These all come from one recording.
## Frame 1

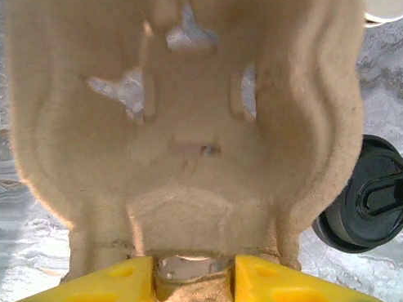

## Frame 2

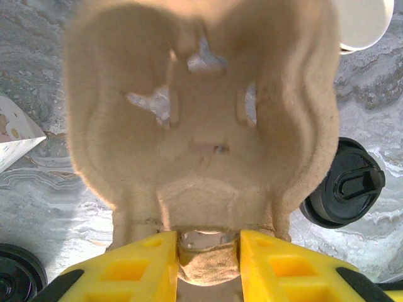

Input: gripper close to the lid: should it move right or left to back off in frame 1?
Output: Left.
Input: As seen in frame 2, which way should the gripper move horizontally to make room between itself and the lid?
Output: Left.
